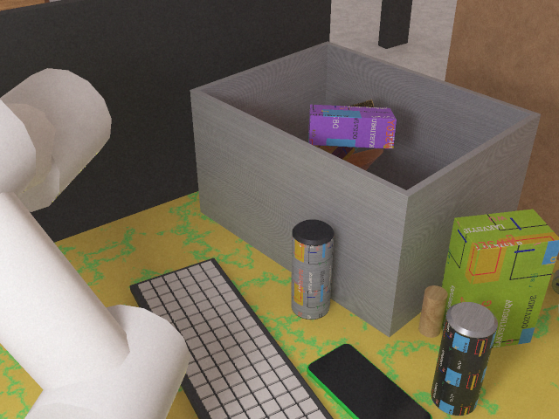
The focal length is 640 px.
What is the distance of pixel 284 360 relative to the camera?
2.580 ft

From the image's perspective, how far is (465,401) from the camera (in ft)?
2.347

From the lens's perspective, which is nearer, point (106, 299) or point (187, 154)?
point (106, 299)

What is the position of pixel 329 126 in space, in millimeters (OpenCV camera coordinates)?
(71, -118, 904)

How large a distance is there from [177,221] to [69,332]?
579 mm

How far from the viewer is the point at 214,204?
1.032 meters

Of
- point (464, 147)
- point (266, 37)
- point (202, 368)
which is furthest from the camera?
point (266, 37)

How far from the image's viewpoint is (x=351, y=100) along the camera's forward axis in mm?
1124

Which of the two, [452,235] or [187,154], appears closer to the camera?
[452,235]

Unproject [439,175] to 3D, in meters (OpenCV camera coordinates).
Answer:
(0.188, -0.040, 0.750)

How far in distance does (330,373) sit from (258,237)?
269 millimetres

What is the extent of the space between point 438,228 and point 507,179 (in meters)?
0.165

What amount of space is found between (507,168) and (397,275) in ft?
0.792

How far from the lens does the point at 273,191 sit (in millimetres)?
897

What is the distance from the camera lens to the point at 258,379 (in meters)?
0.758

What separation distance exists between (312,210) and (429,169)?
0.976ft

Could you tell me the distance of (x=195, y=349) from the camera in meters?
0.797

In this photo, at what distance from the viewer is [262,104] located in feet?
3.475

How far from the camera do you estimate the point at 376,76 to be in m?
1.061

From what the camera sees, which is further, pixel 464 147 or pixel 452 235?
pixel 464 147

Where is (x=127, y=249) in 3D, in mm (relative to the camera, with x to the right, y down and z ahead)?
(-235, 62, 992)

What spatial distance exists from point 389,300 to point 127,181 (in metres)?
0.554

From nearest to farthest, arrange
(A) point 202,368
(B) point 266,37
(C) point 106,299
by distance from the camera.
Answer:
1. (A) point 202,368
2. (C) point 106,299
3. (B) point 266,37
